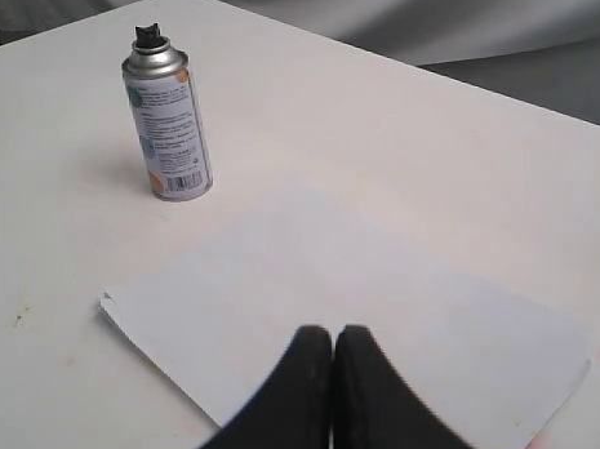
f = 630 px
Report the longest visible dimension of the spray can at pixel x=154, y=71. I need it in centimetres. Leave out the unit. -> 15.8
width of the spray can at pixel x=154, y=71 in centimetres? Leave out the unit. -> 5.5
